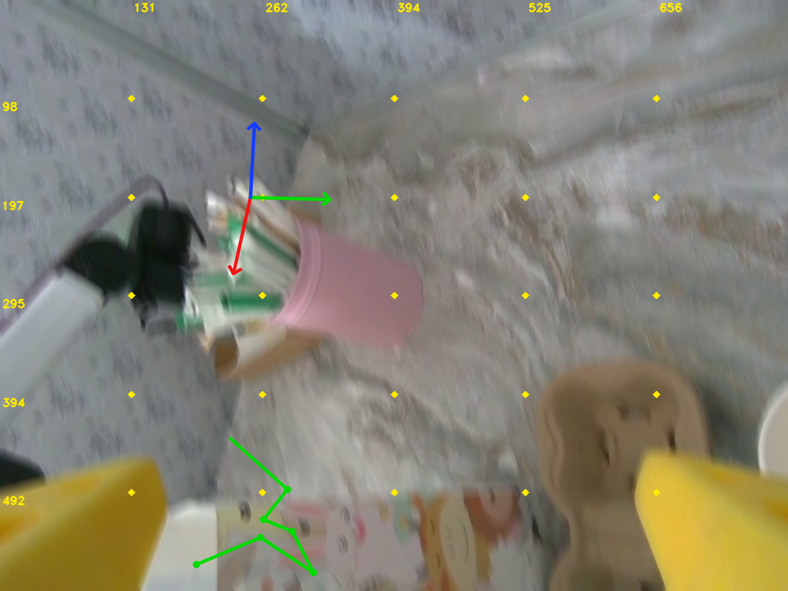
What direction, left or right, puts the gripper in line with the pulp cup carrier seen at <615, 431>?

right

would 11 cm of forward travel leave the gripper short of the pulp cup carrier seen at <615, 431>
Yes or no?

yes

